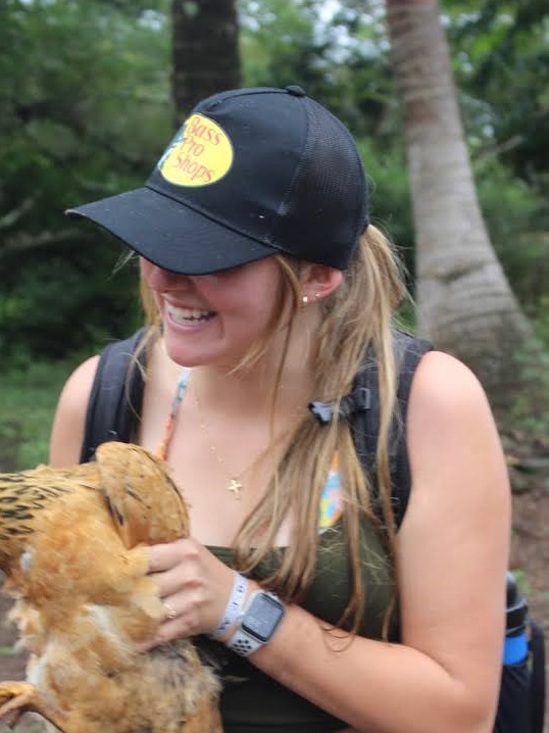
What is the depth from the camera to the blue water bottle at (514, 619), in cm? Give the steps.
Edge pixels: (511, 573), (507, 666)
True size across the view ≈ 19.1 cm
Apparent size = √((511 − 507)² + (666 − 573)²) = 93 px
Focal length ≈ 1100 px
Depth = focal length × true size / apparent size = 1100 × 19.1 / 93 = 225.9 cm
